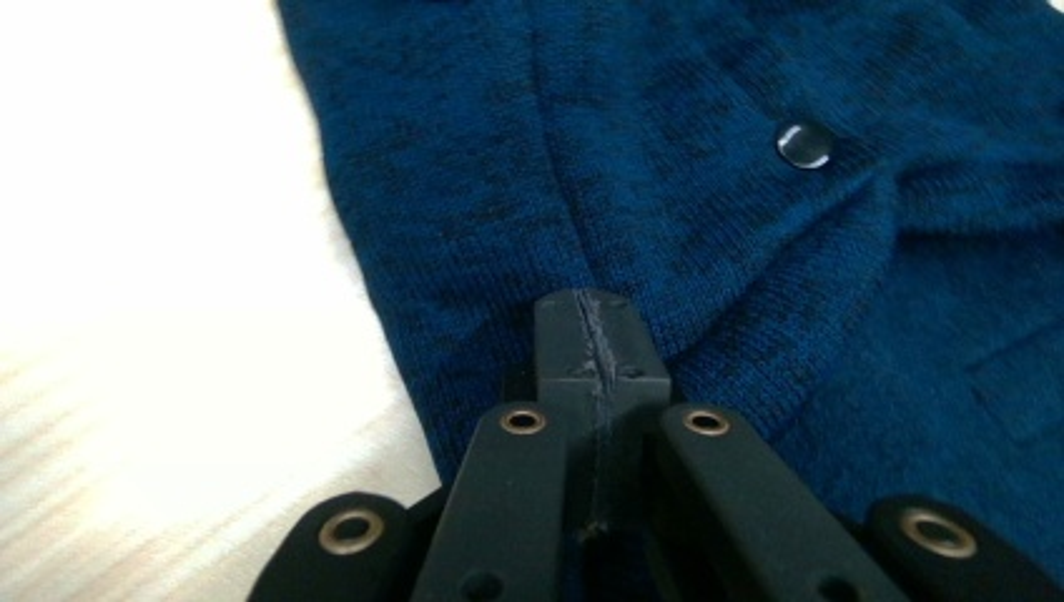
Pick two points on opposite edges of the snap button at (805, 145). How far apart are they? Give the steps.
Physical size: about 1.2 cm
Edge pixels: (776, 139), (833, 151)
Apparent size = sqrt((833 - 776)^2 + (151 - 139)^2) = 58 px
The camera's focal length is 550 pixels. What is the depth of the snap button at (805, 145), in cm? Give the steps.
Depth = focal length * physical size / apparent size = 550 * 1.2 / 58 = 11.4 cm
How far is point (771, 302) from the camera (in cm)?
9.6
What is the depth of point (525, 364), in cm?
8.9
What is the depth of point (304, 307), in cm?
11.7
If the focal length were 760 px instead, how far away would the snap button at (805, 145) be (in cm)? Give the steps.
Depth = focal length * physical size / apparent size = 760 * 1.2 / 58 = 15.7 cm
